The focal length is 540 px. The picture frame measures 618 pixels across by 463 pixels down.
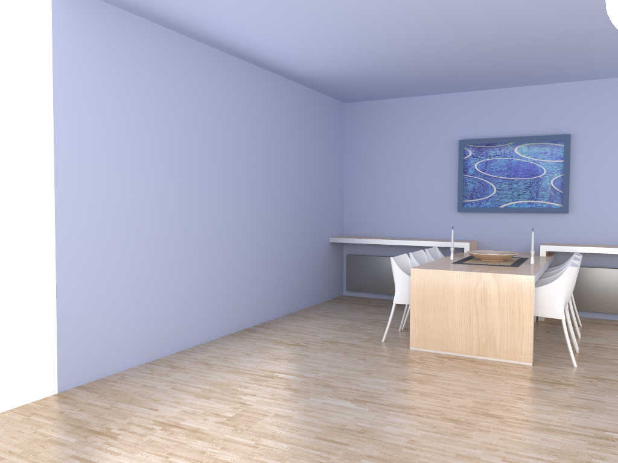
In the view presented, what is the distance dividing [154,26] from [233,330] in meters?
2.84

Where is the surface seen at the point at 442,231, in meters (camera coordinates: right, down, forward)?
(1.71, 0.00, 6.88)

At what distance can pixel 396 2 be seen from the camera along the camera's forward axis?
3.79 metres

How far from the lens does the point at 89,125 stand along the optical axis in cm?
372

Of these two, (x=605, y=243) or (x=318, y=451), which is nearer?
(x=318, y=451)

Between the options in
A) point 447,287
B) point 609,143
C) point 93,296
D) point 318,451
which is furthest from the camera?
point 609,143

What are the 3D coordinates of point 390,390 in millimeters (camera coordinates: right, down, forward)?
(552, 1086, 3642)

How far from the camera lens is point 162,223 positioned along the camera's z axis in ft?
14.3

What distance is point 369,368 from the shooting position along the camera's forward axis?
4.16 metres

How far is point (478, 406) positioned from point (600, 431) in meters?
0.68

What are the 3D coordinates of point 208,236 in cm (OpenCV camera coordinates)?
(-92, 5, 490)

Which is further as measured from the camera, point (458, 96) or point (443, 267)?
point (458, 96)

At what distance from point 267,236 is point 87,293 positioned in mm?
2337

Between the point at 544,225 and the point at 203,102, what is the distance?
416cm

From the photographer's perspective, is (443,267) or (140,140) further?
(443,267)

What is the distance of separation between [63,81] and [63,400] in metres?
2.07

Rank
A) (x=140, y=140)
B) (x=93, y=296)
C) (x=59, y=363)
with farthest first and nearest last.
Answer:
(x=140, y=140) → (x=93, y=296) → (x=59, y=363)

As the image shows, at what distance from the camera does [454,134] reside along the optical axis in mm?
6766

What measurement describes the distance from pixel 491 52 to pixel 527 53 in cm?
34

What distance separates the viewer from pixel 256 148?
554 centimetres

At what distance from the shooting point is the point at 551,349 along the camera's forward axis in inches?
186

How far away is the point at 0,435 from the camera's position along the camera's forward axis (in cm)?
290

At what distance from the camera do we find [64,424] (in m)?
3.05
